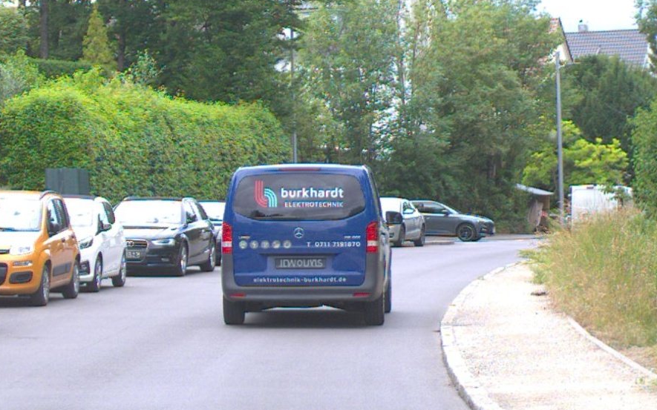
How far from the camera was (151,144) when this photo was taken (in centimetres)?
5722

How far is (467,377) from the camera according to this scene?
837 inches

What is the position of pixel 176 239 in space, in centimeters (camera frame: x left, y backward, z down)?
(273, -4556, 63)

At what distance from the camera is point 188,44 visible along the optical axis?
7563 centimetres

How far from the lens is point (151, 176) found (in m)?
57.0

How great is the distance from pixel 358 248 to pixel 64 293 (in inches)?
275

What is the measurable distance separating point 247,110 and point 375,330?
40.3 meters

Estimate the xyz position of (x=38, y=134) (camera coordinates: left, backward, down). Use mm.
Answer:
(6196, -54384, -1507)

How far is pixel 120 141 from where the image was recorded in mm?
54566

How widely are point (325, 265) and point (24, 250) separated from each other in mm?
6665

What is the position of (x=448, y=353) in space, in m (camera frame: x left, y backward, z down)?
(-1.16, -24.67, 1.43)

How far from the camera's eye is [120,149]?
54291mm

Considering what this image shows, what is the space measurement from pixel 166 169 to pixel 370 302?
30.4 meters

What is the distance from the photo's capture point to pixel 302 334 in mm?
27451

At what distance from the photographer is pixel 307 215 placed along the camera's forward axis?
2815 centimetres

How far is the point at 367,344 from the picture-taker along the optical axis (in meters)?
26.1

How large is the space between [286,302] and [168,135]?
3115cm
